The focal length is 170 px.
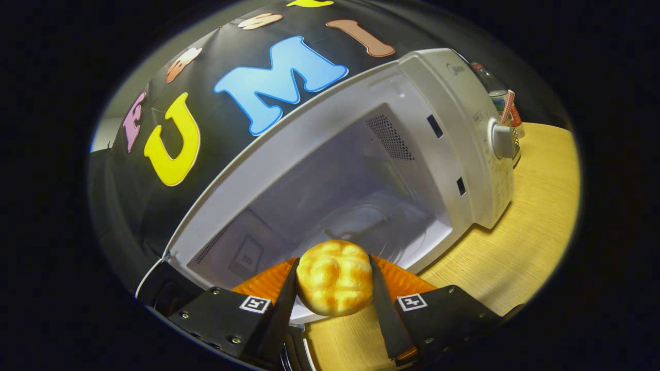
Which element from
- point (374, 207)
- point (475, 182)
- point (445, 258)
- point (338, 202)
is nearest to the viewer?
point (475, 182)

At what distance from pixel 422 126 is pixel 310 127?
0.09 m

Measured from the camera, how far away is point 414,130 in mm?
115

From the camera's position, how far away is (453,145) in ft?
0.39

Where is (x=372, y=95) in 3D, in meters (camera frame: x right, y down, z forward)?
(0.027, -0.081, 0.101)

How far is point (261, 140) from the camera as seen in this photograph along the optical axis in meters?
0.10

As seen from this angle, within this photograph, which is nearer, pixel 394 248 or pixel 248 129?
pixel 394 248

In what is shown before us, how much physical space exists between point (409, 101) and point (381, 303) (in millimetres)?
158

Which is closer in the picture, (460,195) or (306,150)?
(306,150)

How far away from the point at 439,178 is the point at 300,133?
12.8 centimetres

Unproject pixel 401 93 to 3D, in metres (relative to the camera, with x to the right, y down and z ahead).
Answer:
(0.052, -0.088, 0.101)

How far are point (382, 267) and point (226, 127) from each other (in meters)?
0.53

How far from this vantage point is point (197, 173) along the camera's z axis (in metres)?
0.40

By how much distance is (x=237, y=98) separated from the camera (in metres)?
0.36

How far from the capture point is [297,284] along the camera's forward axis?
0.10 metres

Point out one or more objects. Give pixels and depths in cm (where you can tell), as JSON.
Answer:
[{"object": "golden round bun", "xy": [335, 277], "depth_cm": 10.0}, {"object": "light wooden table", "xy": [531, 232]}, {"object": "door", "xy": [164, 288]}, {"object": "clear bottle", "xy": [490, 82]}, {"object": "white microwave", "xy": [448, 98], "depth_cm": 8.5}, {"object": "round knob", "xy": [501, 139]}]

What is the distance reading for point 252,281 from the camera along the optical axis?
0.289ft

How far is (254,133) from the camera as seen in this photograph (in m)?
0.41
